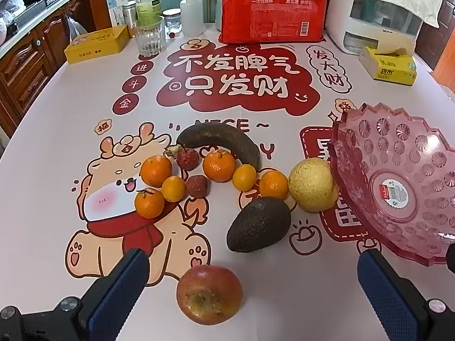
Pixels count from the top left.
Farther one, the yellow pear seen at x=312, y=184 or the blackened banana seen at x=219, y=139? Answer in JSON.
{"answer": "blackened banana"}
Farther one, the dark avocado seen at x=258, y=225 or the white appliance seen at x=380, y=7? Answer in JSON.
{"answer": "white appliance"}
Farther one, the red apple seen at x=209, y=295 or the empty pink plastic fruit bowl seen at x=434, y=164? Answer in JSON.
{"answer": "empty pink plastic fruit bowl"}
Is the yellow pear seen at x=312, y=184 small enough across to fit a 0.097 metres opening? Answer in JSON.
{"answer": true}
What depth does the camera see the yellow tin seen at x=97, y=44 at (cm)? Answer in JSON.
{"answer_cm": 53.2}
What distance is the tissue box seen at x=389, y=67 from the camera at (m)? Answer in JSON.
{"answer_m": 0.516}
